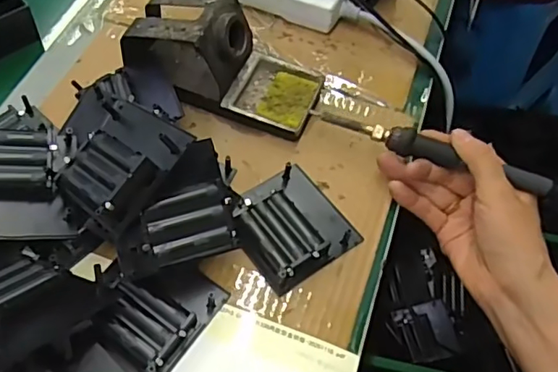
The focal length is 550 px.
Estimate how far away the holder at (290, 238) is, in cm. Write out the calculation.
Endpoints: (261, 182), (320, 269)
Physical size: about 7.6 cm
Size in pixels = sqrt((320 - 261)^2 + (269 - 182)^2) = 105 px
Depth = focal length * physical size / size in pixels = 550 * 7.6 / 105 = 39.8 cm
